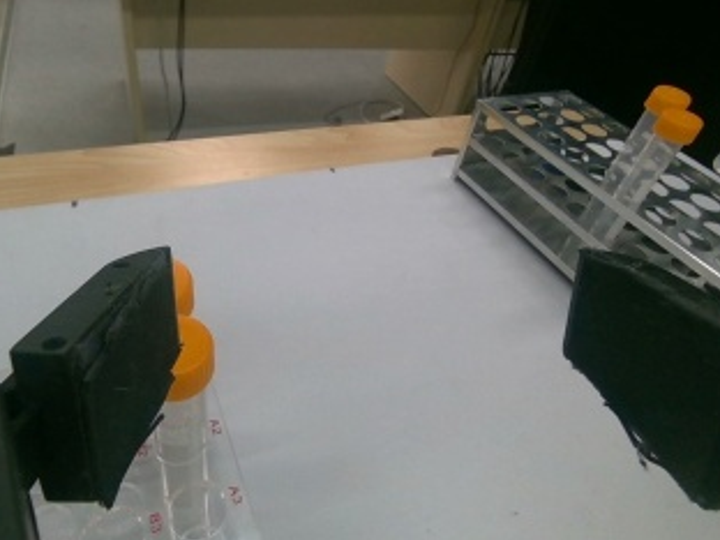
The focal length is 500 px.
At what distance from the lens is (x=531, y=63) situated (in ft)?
4.576

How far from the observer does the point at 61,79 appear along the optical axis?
1.833 m

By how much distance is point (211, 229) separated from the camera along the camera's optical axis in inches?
13.35

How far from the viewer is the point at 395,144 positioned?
20.14 inches

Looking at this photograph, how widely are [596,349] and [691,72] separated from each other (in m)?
1.260

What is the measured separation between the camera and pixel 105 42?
2.127 m

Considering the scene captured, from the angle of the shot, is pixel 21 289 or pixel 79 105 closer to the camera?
pixel 21 289

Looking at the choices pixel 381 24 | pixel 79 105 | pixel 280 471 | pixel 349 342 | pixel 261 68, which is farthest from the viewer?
pixel 261 68

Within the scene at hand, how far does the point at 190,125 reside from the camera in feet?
5.672

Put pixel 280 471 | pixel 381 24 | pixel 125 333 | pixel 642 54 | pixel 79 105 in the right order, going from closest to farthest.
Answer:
1. pixel 125 333
2. pixel 280 471
3. pixel 642 54
4. pixel 381 24
5. pixel 79 105

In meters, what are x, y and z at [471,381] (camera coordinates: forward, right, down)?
(0.290, 0.063, 0.063)

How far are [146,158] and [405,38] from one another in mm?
1376

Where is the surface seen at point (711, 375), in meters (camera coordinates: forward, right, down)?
(0.073, 0.048, 0.014)

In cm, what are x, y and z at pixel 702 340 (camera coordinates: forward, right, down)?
(7.4, 4.8, 1.0)

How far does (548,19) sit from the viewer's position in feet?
4.324

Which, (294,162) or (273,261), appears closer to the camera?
(273,261)

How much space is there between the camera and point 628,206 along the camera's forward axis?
0.318m

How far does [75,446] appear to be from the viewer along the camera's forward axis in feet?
0.209

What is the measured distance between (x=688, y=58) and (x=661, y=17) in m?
0.121

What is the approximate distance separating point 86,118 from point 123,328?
1.909 m

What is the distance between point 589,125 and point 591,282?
0.346 metres

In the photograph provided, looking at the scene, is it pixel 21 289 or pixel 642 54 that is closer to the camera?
pixel 21 289

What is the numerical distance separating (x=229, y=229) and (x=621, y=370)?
0.291 metres
